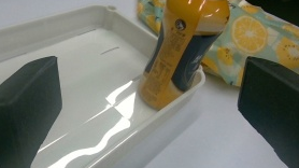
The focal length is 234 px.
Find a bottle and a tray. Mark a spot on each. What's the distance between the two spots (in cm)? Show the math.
Bottle: pixel (182, 39), depth ≈ 21.3 cm
Tray: pixel (15, 39), depth ≈ 29.1 cm
Difference in the image plane ≈ 19.3 cm
Depth difference = 29.1 - 21.3 = 7.8 cm
Distance = √(difference in the image plane² + depth difference²) = √(19.3² + 7.8²) = 20.8 cm
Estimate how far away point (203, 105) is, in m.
0.30
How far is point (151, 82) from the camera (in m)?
0.27
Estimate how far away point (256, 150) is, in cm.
26.8
